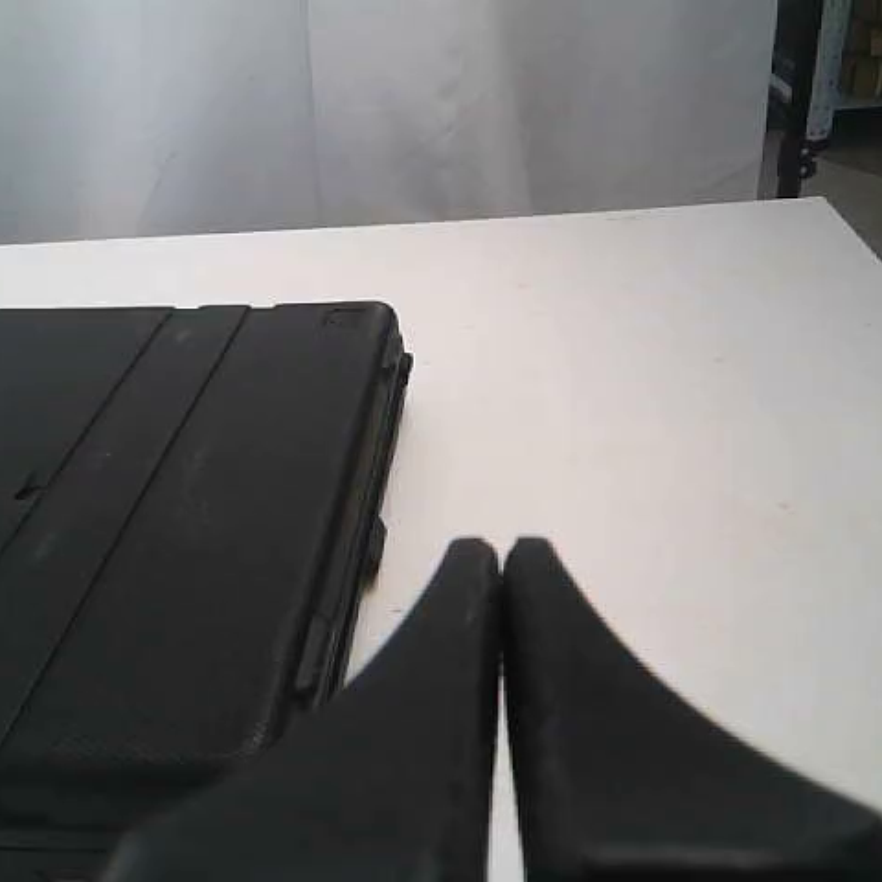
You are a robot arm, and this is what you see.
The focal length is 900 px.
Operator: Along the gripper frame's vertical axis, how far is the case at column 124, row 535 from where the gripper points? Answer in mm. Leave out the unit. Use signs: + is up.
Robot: -78
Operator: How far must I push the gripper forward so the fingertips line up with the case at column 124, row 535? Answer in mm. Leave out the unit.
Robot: 178
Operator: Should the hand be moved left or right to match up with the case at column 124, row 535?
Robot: left
